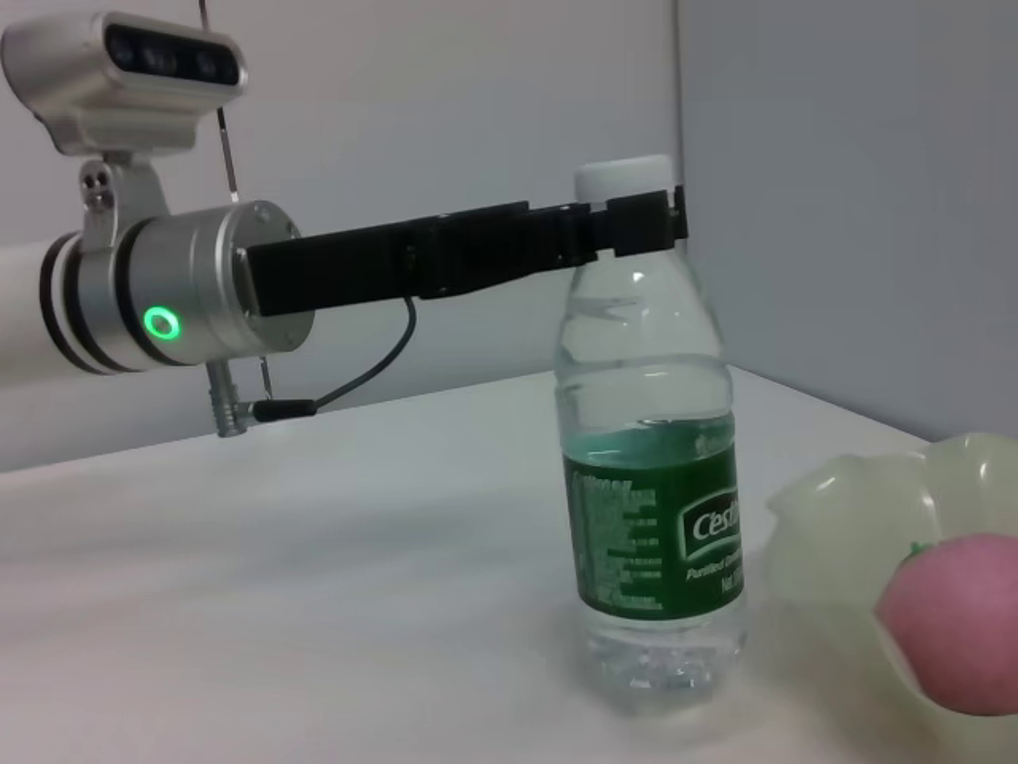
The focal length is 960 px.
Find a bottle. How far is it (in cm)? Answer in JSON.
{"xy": [641, 373], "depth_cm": 30.7}
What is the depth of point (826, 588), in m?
0.378
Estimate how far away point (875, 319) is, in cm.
60.1
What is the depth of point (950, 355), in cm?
55.3
